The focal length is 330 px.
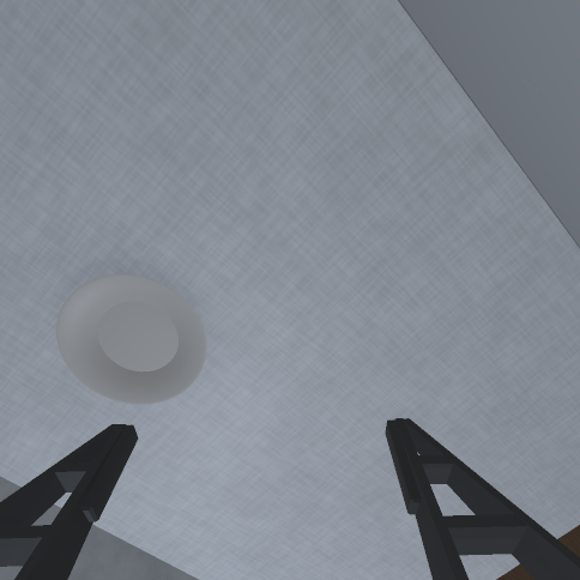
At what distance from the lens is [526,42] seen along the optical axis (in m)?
0.364

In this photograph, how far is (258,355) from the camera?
0.358 meters

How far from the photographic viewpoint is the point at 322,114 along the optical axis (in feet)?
0.945

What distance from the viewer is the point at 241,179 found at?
0.994 feet

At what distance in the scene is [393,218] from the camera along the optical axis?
316mm

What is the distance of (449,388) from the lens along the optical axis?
37.8 centimetres

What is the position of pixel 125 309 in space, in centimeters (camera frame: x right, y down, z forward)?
(-16.2, 2.0, 33.4)

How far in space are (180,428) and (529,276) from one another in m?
0.417

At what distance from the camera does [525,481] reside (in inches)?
16.74

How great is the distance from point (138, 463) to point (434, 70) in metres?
0.510

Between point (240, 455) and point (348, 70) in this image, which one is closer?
point (348, 70)

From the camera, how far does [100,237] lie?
31.6cm

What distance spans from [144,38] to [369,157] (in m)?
0.205

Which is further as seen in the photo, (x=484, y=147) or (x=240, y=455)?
(x=240, y=455)

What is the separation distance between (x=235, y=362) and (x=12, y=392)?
240 mm

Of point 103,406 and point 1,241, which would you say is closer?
point 1,241

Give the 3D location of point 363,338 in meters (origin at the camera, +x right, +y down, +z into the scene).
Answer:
(0.081, 0.053, 0.355)
